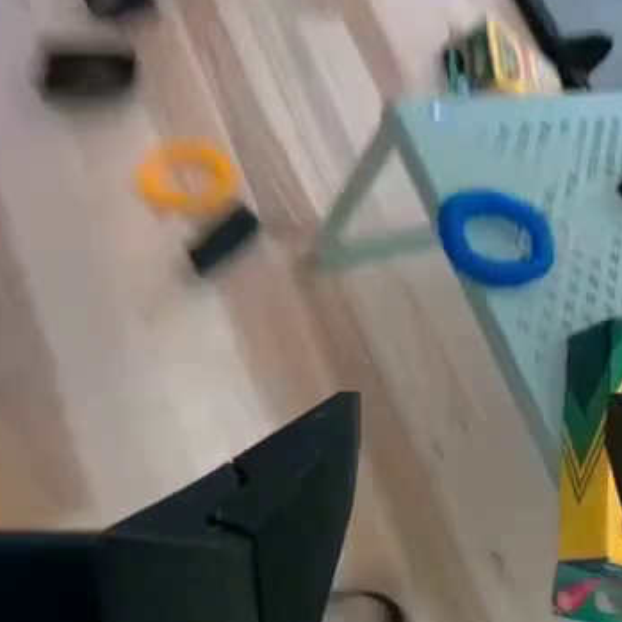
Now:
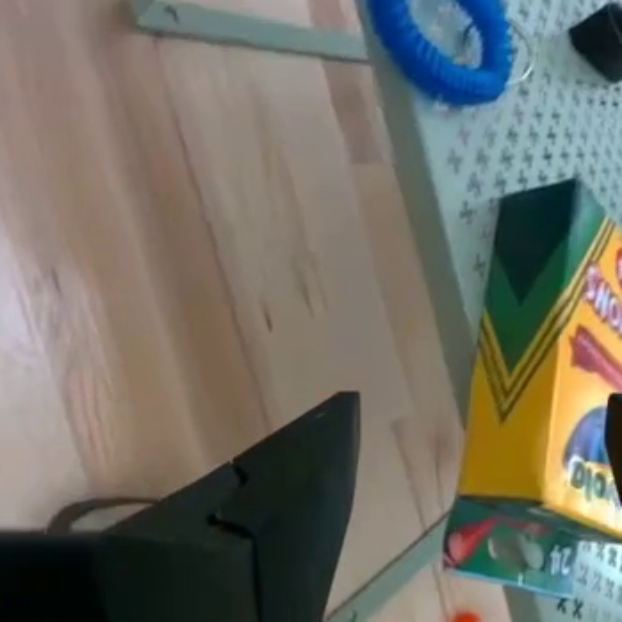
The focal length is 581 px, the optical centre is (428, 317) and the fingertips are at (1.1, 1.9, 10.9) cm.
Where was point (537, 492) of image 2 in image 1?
[604, 551]
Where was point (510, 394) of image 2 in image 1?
[582, 482]
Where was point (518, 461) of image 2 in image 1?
[591, 530]
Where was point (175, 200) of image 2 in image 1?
[360, 374]
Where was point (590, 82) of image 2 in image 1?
out of view
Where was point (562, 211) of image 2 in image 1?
[604, 342]
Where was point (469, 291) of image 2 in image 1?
[551, 412]
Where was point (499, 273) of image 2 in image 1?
[570, 395]
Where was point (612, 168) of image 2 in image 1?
out of view
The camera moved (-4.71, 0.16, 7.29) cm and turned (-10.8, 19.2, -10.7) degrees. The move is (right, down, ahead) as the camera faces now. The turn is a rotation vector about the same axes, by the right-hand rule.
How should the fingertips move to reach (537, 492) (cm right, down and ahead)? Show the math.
In image 1: (604, 551)
Lens distortion: small
With the camera's turn undone = (604, 551) rotated by (10.8, -19.2, 10.7) degrees = (368, 434)
Parallax in x = 368 − 537 = -169 px
Pixels from centre = 368 − 428 = -60 px
Depth = (focal length × move right − pixels from centre × move ahead) / parallax = (581 × (-4.71) − (-60) × 7.29) / (-169) = (-2736.51 − (-437.4)) / (-169) = -2299.11 / (-169) = 13.6 cm
Right of the camera = (x − centre x) × depth / focal length = (537 − 428) × 13.6 / 581 = 2.6 cm
Down from the camera = (y − centre y) × depth / focal length = (492 − 317) × 13.6 / 581 = 4.1 cm
Offset = (right, down, depth) − fingertips = (2.6, 4.1, 13.6) − (1.1, 1.9, 10.9) = (1.5, 2.2, 2.7) cm
Is that point where the fingertips would close? no
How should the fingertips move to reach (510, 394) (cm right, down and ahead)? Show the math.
In image 1: (582, 482)
Lens distortion: small
With the camera's turn undone = (582, 482) rotated by (10.8, -19.2, 10.7) degrees = (361, 372)
Parallax in x = 361 − 510 = -149 px
Pixels from centre = 361 − 428 = -67 px
Depth = (focal length × move right − pixels from centre × move ahead) / parallax = (581 × (-4.71) − (-67) × 7.29) / (-149) = (-2736.51 − (-488.43)) / (-149) = -2248.08 / (-149) = 15.1 cm
Right of the camera = (x − centre x) × depth / focal length = (510 − 428) × 15.1 / 581 = 2.1 cm
Down from the camera = (y − centre y) × depth / focal length = (394 − 317) × 15.1 / 581 = 2.0 cm
Offset = (right, down, depth) − fingertips = (2.1, 2.0, 15.1) − (1.1, 1.9, 10.9) = (1.0, 0.1, 4.2) cm
Is that point where the fingertips would close? no
